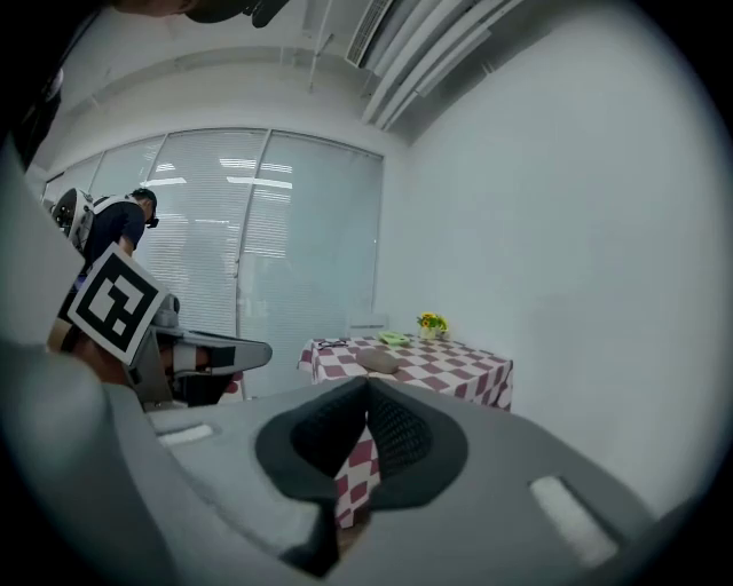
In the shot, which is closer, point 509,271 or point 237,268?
point 509,271

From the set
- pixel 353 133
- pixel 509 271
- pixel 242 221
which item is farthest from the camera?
pixel 353 133

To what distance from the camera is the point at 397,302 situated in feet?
4.850

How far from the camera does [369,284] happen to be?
56.32 inches

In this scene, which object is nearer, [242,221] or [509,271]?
[509,271]

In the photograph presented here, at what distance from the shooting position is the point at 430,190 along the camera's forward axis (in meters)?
1.193

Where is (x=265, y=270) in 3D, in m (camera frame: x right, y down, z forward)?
(-0.745, -0.167, 1.128)

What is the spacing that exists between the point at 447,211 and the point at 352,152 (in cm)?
103.1

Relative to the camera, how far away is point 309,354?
0.809 metres

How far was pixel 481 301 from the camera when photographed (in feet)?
2.628

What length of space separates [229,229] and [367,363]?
1.297m

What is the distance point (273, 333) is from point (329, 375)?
89.8cm

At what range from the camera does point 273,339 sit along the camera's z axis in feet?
3.832

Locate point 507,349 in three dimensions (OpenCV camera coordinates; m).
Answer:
(0.640, 0.257, 0.647)

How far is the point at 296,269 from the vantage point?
1.211 meters

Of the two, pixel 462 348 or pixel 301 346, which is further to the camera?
pixel 301 346

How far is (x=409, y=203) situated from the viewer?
1427mm

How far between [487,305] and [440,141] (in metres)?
1.328

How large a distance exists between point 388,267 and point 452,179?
839 mm

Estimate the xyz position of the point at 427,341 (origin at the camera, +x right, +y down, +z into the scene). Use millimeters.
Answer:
(332, 269, 925)

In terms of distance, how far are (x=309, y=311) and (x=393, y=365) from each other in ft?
2.963

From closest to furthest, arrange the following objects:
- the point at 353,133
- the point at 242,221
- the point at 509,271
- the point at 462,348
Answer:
the point at 509,271, the point at 462,348, the point at 242,221, the point at 353,133

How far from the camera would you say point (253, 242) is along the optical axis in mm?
1085
